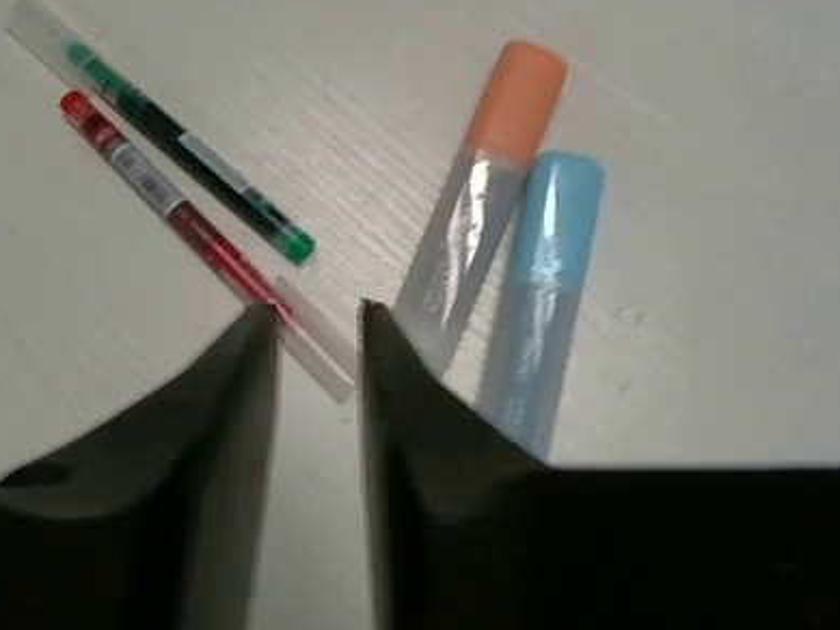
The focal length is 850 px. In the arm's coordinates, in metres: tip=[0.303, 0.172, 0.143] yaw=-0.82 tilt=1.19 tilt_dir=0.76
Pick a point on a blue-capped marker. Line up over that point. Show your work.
Blue-capped marker: at (530, 352)
Where the gripper would land: (342, 400)
Offset right in the image ≈ 0.059 m
Offset up in the image ≈ 0.013 m
Image right, in the arm's axes = (cos(yaw), sin(yaw)) = (cos(-0.82), sin(-0.82)) = (0.682, -0.731)
Image up, in the arm's axes = (-sin(yaw), cos(yaw)) = (0.731, 0.682)
Move = offset right × image right + offset up × image up = 0.059 × (0.682, -0.731) + 0.013 × (0.731, 0.682) = (0.050, -0.034) m
Goal = tip + move = (0.303, 0.172) + (0.050, -0.034) = (0.353, 0.138) m
Distance to move = √(0.050² + (-0.034)²) = 0.060 m
Already lined up (within 0.02 m)? 0.060 ≥ 0.02, so no
